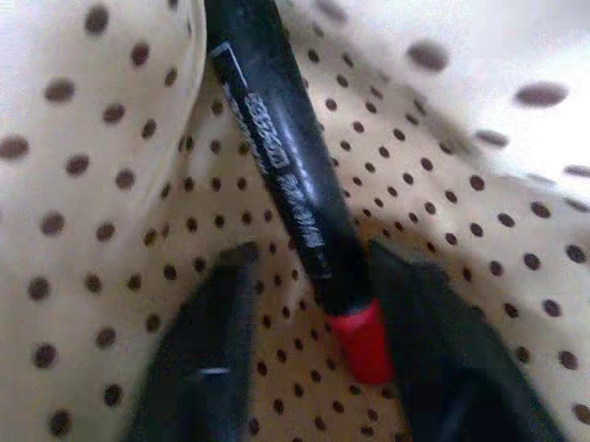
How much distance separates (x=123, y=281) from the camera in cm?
8.1

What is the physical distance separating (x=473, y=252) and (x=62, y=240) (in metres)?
0.11

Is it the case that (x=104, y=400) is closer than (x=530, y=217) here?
Yes

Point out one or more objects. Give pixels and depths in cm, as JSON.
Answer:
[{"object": "dark barrel", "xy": [295, 185], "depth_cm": 9.6}]

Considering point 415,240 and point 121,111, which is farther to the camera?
point 415,240

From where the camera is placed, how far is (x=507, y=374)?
0.200 feet

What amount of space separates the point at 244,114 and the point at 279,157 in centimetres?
1.4

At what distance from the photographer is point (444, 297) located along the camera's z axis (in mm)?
73

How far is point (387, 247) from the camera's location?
0.306 ft

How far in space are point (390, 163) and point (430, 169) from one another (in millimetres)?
13

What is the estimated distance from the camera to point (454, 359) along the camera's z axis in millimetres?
62

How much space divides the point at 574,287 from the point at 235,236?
0.10 m

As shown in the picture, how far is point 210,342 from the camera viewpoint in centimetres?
6.6

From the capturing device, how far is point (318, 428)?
0.11 metres

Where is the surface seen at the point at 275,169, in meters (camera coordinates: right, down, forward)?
(-0.004, -0.013, 0.094)

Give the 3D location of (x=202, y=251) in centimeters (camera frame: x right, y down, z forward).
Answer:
(-2.5, 0.9, 10.4)

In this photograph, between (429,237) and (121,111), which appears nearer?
(121,111)

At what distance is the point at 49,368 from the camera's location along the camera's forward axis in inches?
2.53
